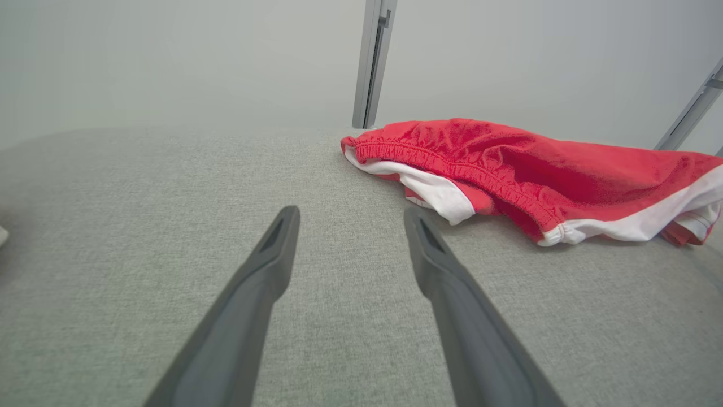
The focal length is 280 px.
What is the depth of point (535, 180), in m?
0.237
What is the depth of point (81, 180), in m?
0.238
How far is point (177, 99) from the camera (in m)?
0.593
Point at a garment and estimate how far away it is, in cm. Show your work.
Position in the image: (578, 191)
Edges: (523, 230), (537, 134)
Apparent size = √((537 − 523)² + (230 − 134)²) = 97 px
Physical size ≈ 7.9 cm
Distance = focal length × physical size ÷ apparent size = 280 × 7.9 ÷ 97 = 22.8 cm
